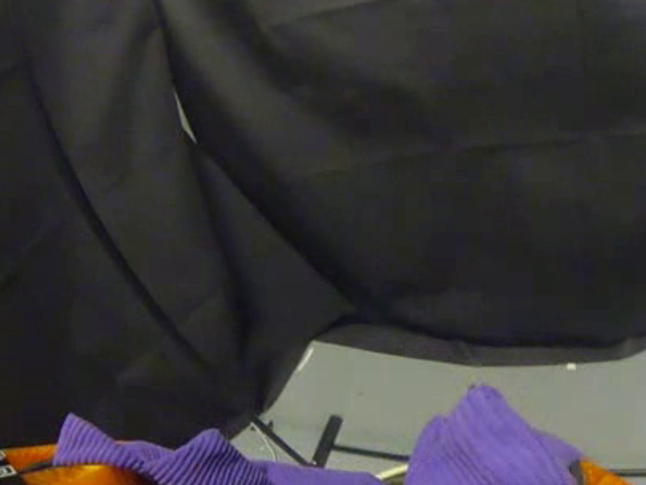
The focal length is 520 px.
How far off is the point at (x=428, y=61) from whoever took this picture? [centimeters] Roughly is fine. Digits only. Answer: 87
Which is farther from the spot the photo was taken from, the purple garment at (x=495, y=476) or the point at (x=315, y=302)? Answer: point at (x=315, y=302)
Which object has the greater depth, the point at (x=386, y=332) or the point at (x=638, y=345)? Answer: point at (x=386, y=332)
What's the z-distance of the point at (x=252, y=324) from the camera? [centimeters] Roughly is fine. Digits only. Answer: 122
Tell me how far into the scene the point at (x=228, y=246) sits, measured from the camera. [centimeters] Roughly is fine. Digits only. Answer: 119
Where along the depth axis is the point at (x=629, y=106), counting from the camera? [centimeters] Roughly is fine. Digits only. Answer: 75
